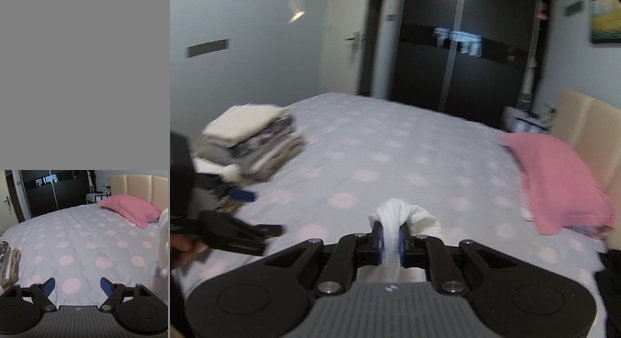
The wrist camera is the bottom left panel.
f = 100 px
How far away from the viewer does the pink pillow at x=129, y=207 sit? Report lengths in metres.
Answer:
0.751 metres
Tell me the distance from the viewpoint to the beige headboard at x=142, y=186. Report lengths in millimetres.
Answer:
784 millimetres
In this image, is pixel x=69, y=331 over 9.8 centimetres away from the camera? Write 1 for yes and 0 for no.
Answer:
0
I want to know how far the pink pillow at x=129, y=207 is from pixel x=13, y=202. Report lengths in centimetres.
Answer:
182.7 centimetres
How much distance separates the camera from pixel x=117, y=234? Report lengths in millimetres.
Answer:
602 millimetres
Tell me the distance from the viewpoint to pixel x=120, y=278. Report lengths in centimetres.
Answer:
35.2 centimetres
